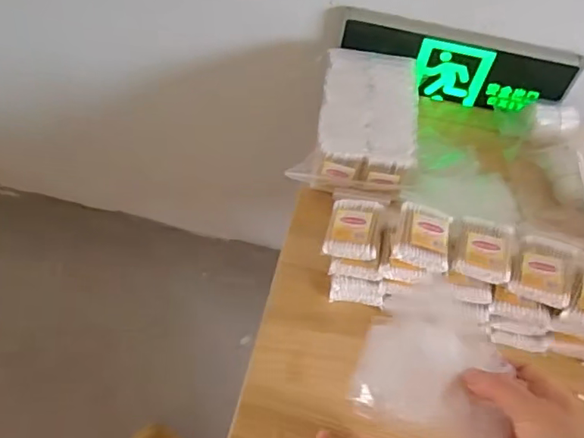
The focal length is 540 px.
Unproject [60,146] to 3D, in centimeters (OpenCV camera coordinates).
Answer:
(-69.8, -21.9, 162.7)

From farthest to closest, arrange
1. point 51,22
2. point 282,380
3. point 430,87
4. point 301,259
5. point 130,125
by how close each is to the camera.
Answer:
point 130,125
point 51,22
point 430,87
point 301,259
point 282,380

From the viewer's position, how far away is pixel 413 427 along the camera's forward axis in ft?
1.304

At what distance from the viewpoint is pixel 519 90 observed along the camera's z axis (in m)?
0.804

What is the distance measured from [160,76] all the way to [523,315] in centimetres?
146.0

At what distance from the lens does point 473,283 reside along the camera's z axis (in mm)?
568

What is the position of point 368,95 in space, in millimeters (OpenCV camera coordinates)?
(101, -164, 719)

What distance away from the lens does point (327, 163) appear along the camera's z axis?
66.9cm

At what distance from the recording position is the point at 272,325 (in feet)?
1.913

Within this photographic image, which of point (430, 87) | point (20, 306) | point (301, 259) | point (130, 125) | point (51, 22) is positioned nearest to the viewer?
point (301, 259)

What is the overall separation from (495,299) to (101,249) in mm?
930

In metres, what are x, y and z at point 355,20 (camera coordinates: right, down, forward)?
(0.090, -0.282, 0.772)

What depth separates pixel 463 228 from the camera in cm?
59.7

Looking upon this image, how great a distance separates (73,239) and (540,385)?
1059mm

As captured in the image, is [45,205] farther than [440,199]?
Yes

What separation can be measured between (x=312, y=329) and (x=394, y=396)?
0.597ft

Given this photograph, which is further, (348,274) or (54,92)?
(54,92)

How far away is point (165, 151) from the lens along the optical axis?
1795 millimetres

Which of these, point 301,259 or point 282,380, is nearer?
point 282,380

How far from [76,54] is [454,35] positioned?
1199 mm

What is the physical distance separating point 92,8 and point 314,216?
1.256 meters

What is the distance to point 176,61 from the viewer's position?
172.3 centimetres

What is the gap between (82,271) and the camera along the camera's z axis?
1.216 meters
